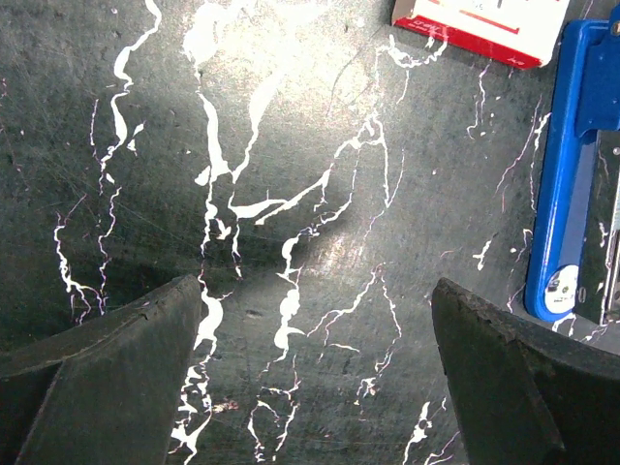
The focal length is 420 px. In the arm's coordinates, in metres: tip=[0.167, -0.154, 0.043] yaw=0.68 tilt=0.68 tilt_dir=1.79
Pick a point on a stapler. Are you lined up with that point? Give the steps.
Stapler: pixel (611, 50)
Where the gripper would land if lowered straight down: (290, 259)
Gap right in the picture ≈ 0.135 m
Gap up in the picture ≈ 0.086 m
Picture right, in the arm's axes = (cos(yaw), sin(yaw)) = (cos(0.68), sin(0.68)) = (0.778, 0.629)
Picture up, in the arm's axes = (-sin(yaw), cos(yaw)) = (-0.629, 0.778)
Move = gap right × picture right + gap up × picture up = 0.135 × (0.778, 0.629) + 0.086 × (-0.629, 0.778) = (0.051, 0.152) m
Target = tip + move = (0.167, -0.154) + (0.051, 0.152) = (0.218, -0.002) m
Length of the move = √(0.051² + 0.152²) = 0.160 m
Lined up (within 0.02 m)? 0.160 ≥ 0.02, so no
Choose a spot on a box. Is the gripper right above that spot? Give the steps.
Box: pixel (507, 29)
Where the gripper would land if lowered straight down: (290, 259)
Gap right in the picture ≈ 0.083 m
Gap up in the picture ≈ 0.092 m
Picture right, in the arm's axes = (cos(yaw), sin(yaw)) = (cos(0.68), sin(0.68)) = (0.778, 0.629)
Picture up, in the arm's axes = (-sin(yaw), cos(yaw)) = (-0.629, 0.778)
Move = gap right × picture right + gap up × picture up = 0.083 × (0.778, 0.629) + 0.092 × (-0.629, 0.778) = (0.007, 0.124) m
Target = tip + move = (0.167, -0.154) + (0.007, 0.124) = (0.174, -0.030) m
Length of the move = √(0.007² + 0.124²) = 0.124 m
Lined up (within 0.02 m)? 0.124 ≥ 0.02, so no
